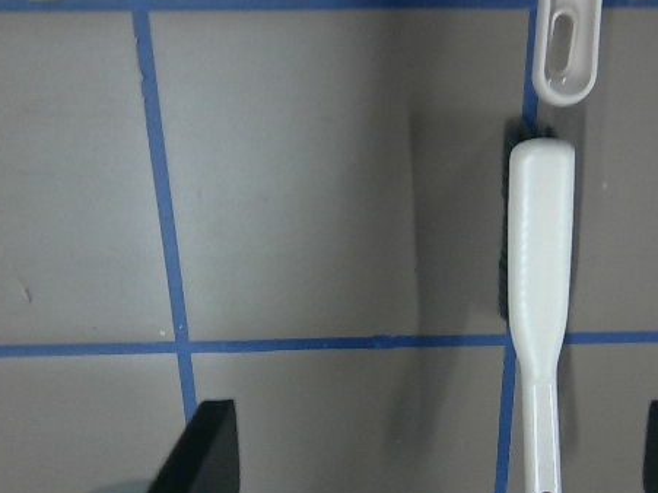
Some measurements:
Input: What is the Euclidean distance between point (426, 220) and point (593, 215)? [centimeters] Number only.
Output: 12
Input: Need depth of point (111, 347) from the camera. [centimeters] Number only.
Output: 51
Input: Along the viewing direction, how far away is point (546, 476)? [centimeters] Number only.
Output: 44
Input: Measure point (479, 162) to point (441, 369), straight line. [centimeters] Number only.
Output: 16
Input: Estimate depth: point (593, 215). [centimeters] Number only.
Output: 46
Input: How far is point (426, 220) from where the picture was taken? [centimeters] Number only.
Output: 46
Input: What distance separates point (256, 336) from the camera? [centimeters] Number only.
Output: 50
